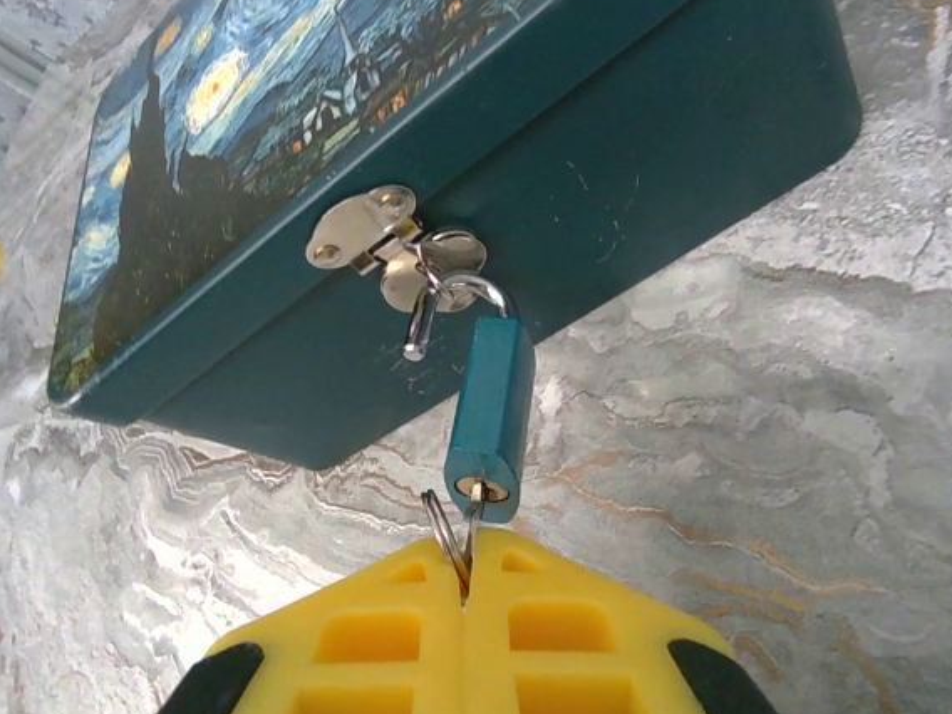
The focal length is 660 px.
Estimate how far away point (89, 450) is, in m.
0.29
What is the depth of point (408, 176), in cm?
10.8
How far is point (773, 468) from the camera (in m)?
0.12
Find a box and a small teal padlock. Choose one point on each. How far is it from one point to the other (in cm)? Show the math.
Box: pixel (585, 94), depth ≈ 10.6 cm
Small teal padlock: pixel (485, 451), depth ≈ 9.3 cm
Gap across the image ≈ 5.8 cm
Depth gap = 10.6 - 9.3 = 1.3 cm
Straight-line distance = √(gap across the image² + depth gap²) = √(5.8² + 1.3²) = 5.9 cm
